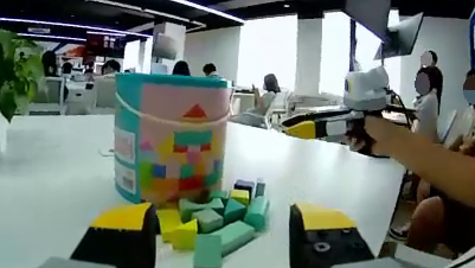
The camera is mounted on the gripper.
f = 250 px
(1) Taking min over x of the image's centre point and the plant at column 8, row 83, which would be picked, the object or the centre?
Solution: the object
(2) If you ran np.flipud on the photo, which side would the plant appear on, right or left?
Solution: left
